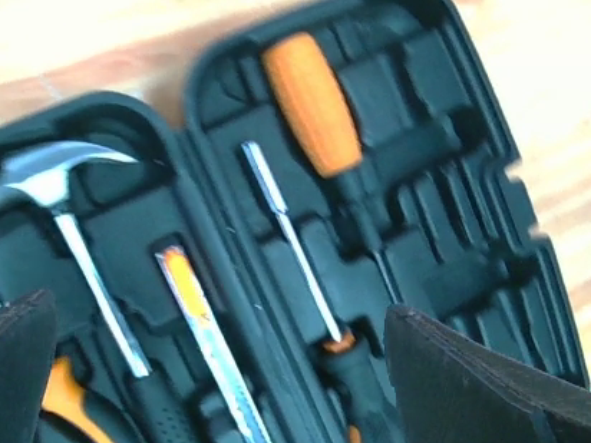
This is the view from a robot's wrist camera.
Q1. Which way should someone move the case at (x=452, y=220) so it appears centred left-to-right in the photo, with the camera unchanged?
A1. Left.

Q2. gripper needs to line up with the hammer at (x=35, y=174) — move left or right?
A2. Left.

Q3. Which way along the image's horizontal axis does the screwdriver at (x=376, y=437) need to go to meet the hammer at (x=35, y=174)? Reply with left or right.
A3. Left.

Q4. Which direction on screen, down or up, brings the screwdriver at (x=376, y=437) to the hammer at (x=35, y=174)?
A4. Up.

